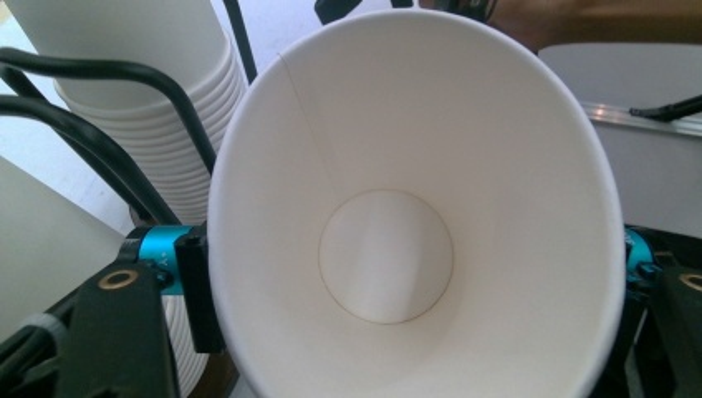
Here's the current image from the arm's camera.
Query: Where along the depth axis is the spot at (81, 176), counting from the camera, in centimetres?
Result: Roughly 25.7 centimetres from the viewpoint.
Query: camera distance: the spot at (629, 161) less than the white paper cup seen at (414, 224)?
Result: No
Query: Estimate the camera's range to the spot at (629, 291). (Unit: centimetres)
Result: Around 7.2 centimetres.
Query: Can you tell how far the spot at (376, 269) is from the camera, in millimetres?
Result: The camera is 135 millimetres from the spot at (376, 269).
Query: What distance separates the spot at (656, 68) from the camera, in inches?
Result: It's 53.4 inches away.
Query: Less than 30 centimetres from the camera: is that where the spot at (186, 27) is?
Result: Yes
